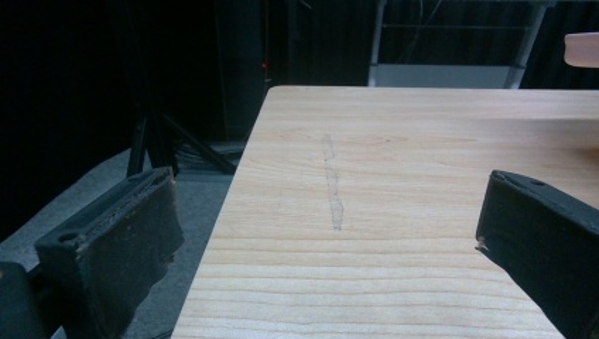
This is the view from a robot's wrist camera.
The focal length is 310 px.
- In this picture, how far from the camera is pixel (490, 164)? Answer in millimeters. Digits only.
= 260
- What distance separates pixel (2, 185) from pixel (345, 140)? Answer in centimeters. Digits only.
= 103.0
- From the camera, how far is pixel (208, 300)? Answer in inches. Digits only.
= 5.9
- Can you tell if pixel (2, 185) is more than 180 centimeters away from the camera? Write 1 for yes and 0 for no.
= 0
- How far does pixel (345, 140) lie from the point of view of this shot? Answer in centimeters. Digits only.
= 29.7
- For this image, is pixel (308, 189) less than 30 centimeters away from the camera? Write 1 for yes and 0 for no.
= 1
